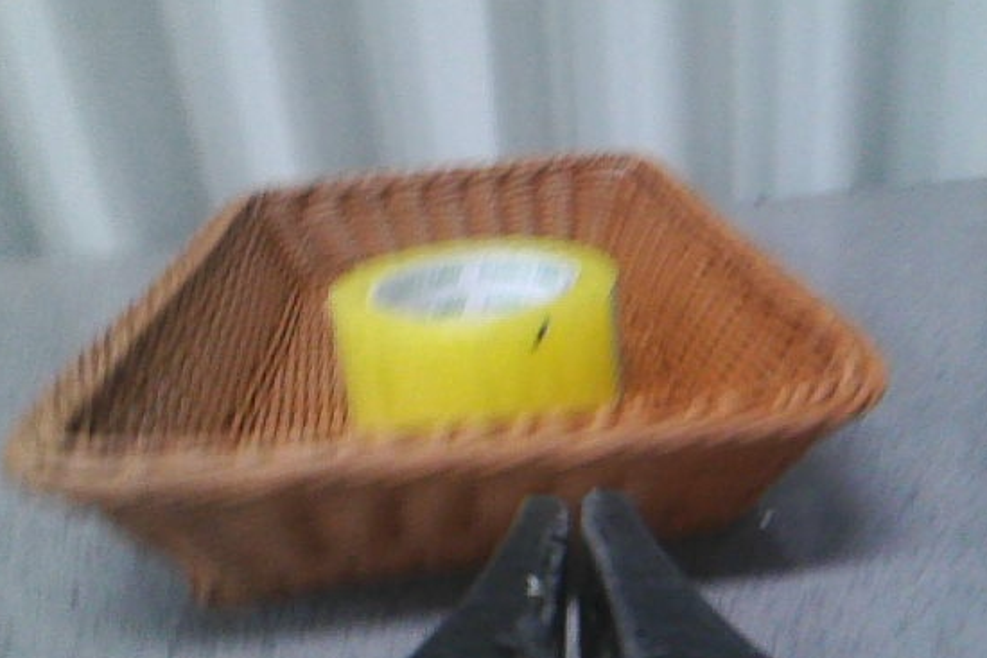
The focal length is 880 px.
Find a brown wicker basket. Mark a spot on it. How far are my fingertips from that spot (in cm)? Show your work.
Where the fingertips would meet: pixel (565, 599), depth ≈ 11.6 cm
Brown wicker basket: pixel (747, 337), depth ≈ 33.3 cm
Forward = object depth − fingertip depth = 33.3 − 11.6 = 21.7 cm
Right of the fingertips ≈ 6.8 cm
Down from the fingertips ≈ -3.7 cm
Straight-line distance = √(forward² + right² + down²) = √(21.7² + 6.8² + (-3.7)²) = 23.0 cm
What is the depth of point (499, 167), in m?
0.542
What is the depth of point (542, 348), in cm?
29.5
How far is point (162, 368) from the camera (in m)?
0.317
